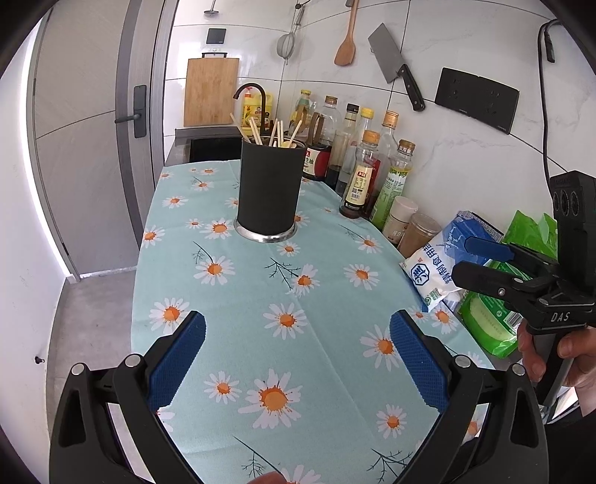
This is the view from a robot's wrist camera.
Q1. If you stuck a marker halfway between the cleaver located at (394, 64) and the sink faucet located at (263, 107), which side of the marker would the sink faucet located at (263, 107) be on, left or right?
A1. Left

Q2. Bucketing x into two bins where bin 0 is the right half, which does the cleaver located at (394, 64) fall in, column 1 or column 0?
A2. Column 0

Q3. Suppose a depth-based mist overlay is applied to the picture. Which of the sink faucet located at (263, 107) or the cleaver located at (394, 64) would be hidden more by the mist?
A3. The sink faucet

